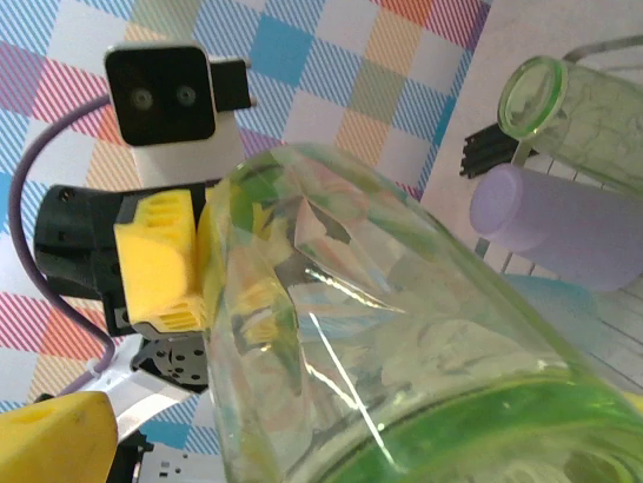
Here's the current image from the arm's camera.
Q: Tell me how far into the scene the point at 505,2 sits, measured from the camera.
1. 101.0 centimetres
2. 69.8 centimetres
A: 2
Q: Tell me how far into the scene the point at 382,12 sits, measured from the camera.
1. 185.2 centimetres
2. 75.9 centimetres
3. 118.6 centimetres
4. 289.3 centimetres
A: 2
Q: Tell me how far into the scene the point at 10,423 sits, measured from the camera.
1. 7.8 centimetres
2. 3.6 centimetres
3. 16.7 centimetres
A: 1
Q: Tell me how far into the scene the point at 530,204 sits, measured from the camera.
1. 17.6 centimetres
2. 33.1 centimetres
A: 2
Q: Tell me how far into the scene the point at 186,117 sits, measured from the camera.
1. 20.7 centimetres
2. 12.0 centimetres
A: 1
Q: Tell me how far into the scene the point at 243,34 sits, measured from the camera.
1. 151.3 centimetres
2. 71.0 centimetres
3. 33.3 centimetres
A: 2
